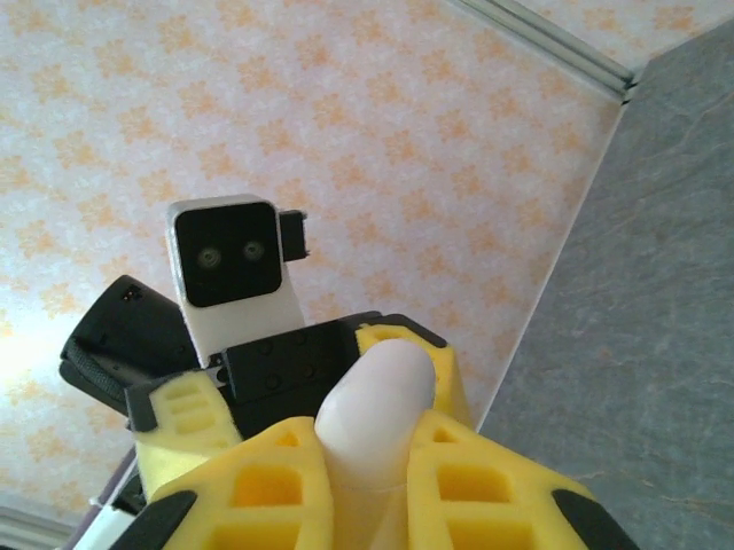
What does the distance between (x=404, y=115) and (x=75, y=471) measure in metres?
0.760

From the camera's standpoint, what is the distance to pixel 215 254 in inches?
7.19

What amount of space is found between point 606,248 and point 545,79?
331 millimetres

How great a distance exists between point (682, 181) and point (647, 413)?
0.265 meters

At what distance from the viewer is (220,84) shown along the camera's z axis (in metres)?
0.667

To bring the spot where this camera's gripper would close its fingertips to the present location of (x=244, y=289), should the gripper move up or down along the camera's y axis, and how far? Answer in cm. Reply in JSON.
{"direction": "up", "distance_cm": 2.7}

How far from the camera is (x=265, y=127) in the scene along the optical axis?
682 mm

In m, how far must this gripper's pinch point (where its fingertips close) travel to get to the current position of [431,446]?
0.021

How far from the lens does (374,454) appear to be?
75 mm

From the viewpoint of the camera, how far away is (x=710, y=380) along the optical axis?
37.7cm

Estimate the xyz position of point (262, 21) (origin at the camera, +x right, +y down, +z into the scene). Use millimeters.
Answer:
(-164, -375, 667)

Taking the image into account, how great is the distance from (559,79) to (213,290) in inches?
29.48

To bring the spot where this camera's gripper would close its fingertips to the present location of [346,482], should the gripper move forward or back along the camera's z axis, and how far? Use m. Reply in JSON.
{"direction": "back", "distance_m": 0.028}

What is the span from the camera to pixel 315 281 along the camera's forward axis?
71.5 cm

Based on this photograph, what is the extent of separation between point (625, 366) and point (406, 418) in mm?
473

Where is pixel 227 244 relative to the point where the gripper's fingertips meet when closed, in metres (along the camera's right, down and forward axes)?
(-0.059, -0.046, 0.090)

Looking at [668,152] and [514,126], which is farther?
[514,126]

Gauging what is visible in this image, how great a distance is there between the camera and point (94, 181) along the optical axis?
2.142ft

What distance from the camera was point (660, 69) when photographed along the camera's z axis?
63.2cm

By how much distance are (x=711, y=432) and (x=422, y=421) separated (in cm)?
39.5

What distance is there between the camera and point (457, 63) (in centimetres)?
71.6

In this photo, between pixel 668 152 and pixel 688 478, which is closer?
pixel 688 478

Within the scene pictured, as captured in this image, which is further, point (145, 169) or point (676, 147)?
point (145, 169)

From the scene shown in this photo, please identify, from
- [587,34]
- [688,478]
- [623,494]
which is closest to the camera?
[688,478]

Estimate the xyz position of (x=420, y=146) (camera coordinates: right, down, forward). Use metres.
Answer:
(0.078, -0.201, 0.720)

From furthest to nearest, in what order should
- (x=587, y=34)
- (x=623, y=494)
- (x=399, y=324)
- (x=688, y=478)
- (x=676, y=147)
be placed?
(x=587, y=34) → (x=676, y=147) → (x=623, y=494) → (x=688, y=478) → (x=399, y=324)

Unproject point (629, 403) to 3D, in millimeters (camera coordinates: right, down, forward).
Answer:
(258, 133, 445)
